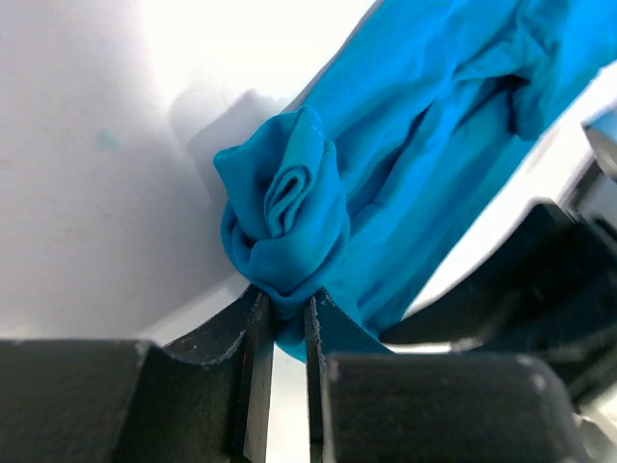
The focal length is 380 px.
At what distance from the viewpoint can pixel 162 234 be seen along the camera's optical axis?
0.126m

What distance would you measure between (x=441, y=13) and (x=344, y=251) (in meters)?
0.120

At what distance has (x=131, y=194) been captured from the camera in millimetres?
115

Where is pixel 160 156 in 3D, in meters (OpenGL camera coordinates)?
(-0.045, 0.024, -0.116)

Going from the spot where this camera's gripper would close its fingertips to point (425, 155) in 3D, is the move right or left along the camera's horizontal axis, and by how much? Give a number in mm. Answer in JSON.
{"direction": "right", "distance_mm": 66}

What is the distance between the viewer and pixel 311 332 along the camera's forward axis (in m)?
0.087

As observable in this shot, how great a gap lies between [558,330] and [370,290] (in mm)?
92

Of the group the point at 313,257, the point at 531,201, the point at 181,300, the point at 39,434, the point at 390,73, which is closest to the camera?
the point at 39,434

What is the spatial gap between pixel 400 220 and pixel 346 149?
6.8 cm

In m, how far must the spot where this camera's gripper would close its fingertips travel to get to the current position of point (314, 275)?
0.025

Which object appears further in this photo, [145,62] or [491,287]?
[491,287]

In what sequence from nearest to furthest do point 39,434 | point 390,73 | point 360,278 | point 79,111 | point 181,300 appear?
point 39,434 < point 79,111 < point 181,300 < point 390,73 < point 360,278

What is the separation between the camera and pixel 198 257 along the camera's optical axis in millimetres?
139

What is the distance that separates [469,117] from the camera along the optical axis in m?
0.222

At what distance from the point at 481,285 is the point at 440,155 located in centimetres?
7.7

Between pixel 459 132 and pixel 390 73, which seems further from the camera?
pixel 459 132

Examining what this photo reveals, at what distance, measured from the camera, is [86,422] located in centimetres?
3.0

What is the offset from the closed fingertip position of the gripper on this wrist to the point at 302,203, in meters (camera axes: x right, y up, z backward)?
(0.004, 0.027, 0.032)

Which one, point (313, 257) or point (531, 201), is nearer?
point (313, 257)

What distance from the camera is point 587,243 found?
179mm

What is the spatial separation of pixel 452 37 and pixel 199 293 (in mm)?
167

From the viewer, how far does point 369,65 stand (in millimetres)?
153

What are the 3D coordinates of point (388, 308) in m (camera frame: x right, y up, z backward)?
(0.050, -0.046, -0.232)

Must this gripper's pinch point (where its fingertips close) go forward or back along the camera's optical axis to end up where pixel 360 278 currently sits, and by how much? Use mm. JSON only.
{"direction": "forward", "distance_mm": 56}

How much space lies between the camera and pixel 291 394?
21.8 centimetres

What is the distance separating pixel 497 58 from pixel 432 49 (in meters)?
0.051

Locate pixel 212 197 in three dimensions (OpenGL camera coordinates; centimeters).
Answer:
(-3.4, 1.3, -13.4)
